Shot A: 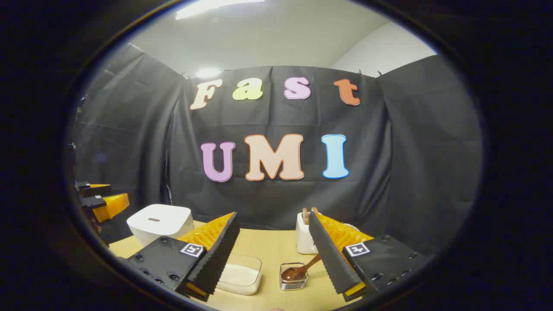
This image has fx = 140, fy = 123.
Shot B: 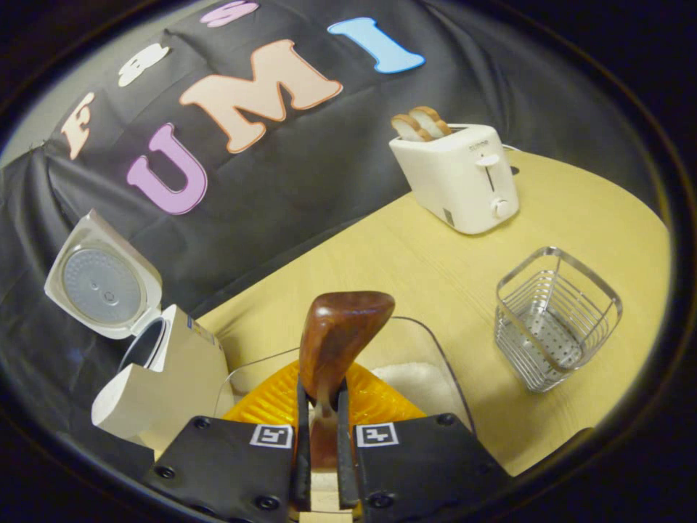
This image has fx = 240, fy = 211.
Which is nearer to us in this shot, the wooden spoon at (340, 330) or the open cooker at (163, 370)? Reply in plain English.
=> Between the wooden spoon at (340, 330) and the open cooker at (163, 370), the one closer to the camera is the wooden spoon.
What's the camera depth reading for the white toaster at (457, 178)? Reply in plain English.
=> The white toaster at (457, 178) appears at a camera distance of 269 mm.
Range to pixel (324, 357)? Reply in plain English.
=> From the lens, pixel (324, 357) is about 82 mm away.
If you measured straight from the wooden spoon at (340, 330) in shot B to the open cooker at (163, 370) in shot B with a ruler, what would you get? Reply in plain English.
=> A string stretched from the wooden spoon at (340, 330) in shot B to the open cooker at (163, 370) in shot B would measure 238 mm.
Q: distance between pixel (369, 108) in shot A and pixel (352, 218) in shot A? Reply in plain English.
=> The straight-line distance between pixel (369, 108) in shot A and pixel (352, 218) in shot A is 975 mm.
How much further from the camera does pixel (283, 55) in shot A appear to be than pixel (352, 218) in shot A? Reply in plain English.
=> Pixel (283, 55) in shot A is more remote from the camera than pixel (352, 218) in shot A by 706 mm.
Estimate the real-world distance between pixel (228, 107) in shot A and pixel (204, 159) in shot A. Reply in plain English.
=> The distance of pixel (228, 107) in shot A from pixel (204, 159) in shot A is about 465 mm.
